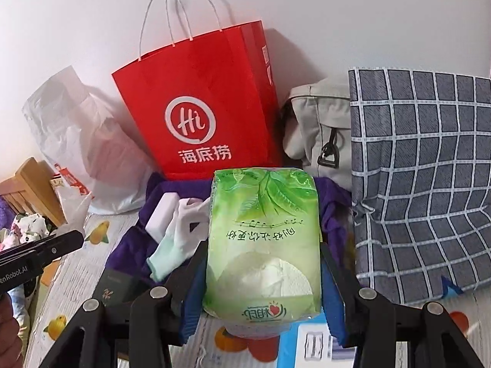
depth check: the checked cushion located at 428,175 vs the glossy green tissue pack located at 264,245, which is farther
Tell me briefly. the checked cushion
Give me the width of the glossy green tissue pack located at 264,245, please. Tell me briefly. 50 mm
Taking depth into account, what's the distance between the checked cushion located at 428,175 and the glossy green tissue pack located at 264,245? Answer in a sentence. My estimate is 284 mm.
